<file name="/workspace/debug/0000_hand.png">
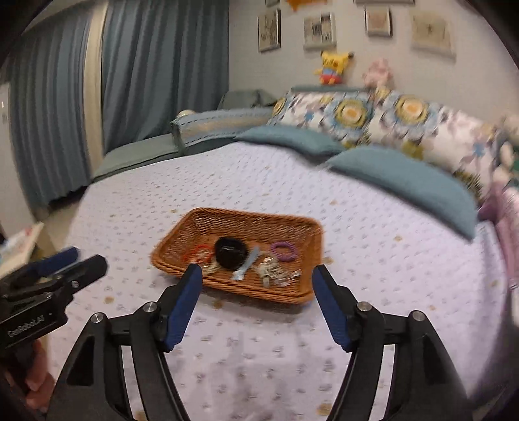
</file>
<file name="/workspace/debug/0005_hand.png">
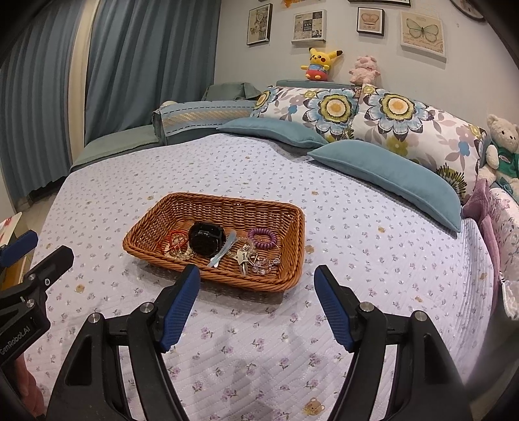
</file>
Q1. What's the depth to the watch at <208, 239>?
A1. 30 cm

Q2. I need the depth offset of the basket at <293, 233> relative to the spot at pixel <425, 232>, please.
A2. -9 cm

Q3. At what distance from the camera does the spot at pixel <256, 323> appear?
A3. 24 cm

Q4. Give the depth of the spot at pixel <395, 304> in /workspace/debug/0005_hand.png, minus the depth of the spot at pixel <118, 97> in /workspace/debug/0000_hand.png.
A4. -115 cm

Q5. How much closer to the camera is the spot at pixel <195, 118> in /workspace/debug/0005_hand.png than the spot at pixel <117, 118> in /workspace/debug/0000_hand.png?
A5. 46 cm

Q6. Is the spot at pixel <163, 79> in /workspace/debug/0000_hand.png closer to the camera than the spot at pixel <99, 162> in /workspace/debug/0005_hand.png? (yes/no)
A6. no

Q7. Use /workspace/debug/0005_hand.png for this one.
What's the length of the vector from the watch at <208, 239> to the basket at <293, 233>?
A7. 14 cm

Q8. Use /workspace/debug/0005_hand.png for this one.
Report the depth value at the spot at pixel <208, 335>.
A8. 22 cm

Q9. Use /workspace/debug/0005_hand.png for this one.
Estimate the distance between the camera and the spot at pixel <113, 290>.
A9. 24 cm

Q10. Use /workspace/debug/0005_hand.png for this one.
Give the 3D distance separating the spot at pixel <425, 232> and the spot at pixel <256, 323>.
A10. 50 cm

